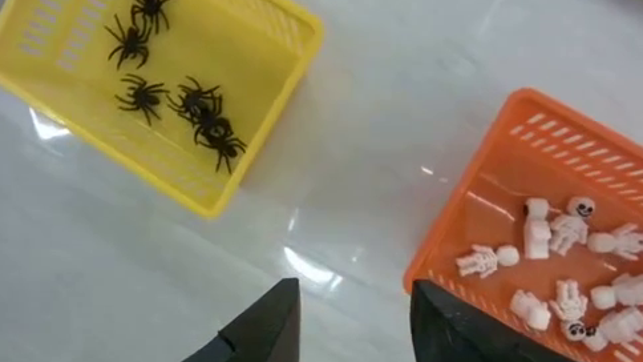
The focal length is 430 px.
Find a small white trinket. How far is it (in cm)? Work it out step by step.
Location: (570, 228)
Endpoints: (562, 255), (578, 197)
Span in the image = √((578 - 562)² + (255 - 197)²) = 60 px
Actual span ≈ 3.4 cm
Depth = focal length × actual span / span in the image = 430 × 3.4 / 60 = 24.4 cm
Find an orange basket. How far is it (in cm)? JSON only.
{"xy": [553, 157], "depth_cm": 24.5}
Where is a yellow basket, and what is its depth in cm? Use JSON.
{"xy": [239, 41], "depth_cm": 26.0}
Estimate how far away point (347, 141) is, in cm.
26.6
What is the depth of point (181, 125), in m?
0.27
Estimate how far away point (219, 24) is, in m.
0.26
